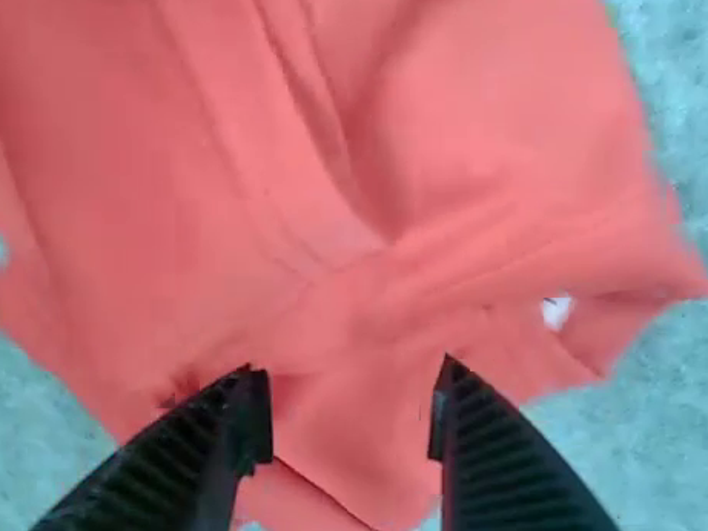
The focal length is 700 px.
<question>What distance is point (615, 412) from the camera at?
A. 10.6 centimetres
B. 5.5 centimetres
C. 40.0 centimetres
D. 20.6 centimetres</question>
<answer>D.</answer>
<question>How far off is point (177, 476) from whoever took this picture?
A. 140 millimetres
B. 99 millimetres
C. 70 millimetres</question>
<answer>B.</answer>
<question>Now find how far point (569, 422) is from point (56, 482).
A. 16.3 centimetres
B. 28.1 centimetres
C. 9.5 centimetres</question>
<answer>A.</answer>
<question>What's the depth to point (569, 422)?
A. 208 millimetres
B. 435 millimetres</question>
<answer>A.</answer>
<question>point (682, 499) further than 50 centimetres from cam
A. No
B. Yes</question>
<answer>A.</answer>
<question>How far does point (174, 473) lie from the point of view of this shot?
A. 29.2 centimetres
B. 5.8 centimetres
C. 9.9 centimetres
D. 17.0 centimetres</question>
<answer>C.</answer>
